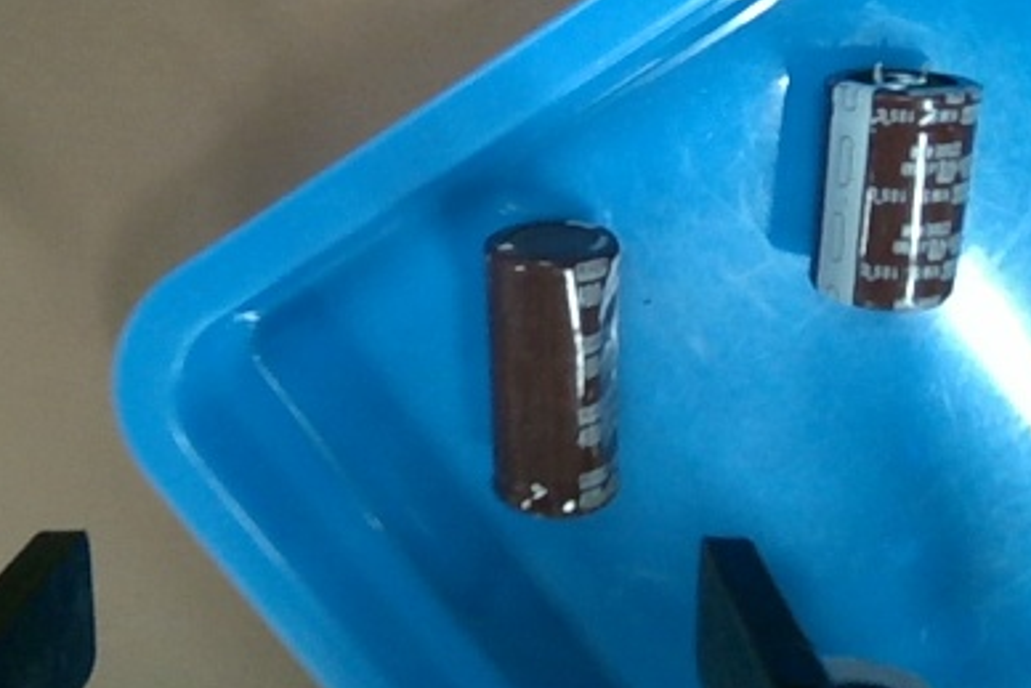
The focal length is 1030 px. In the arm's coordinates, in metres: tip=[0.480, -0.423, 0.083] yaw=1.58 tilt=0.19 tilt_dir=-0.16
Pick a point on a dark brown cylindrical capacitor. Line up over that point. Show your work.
Dark brown cylindrical capacitor: pixel (548, 269)
Going straight down, the gripper lands at: (429, 358)
Offset right in the image ≈ 0.027 m
Offset up in the image ≈ 0.033 m
Image right, in the arm's axes = (cos(yaw), sin(yaw)) = (cos(1.58), sin(1.58)) = (-0.009, 1.000)
Image up, in the arm's axes = (-sin(yaw), cos(yaw)) = (-1.000, -0.009)
Move = offset right × image right + offset up × image up = 0.027 × (-0.009, 1.000) + 0.033 × (-1.000, -0.009) = (-0.033, 0.027) m
Goal = tip + move = (0.480, -0.423) + (-0.033, 0.027) = (0.447, -0.396) m
Distance to move = √((-0.033)² + 0.027²) = 0.043 m
Lined up before the move (within 0.02 m)? 0.043 ≥ 0.02, so no
